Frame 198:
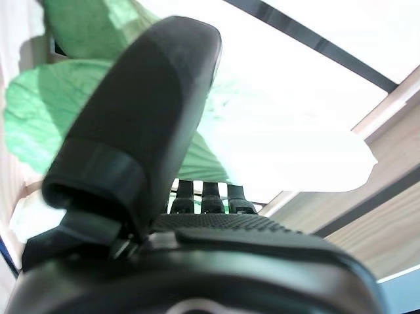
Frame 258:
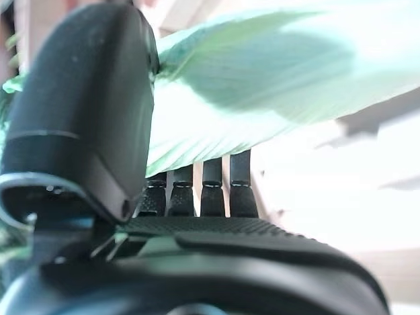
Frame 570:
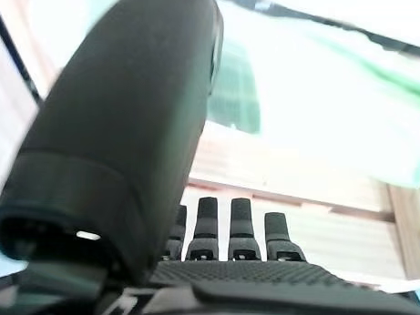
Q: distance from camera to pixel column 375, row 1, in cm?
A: 18.2
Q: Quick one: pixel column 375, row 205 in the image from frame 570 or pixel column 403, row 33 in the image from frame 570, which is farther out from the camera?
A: pixel column 375, row 205 in the image from frame 570
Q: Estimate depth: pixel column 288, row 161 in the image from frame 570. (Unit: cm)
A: 30.6
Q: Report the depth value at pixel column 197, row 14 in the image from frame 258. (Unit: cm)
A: 36.1
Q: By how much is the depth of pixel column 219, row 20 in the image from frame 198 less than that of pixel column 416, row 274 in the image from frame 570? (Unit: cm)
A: 10.6
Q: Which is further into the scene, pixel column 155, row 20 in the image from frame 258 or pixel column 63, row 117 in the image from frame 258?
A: pixel column 155, row 20 in the image from frame 258
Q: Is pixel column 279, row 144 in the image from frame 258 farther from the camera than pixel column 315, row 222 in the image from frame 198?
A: Yes.
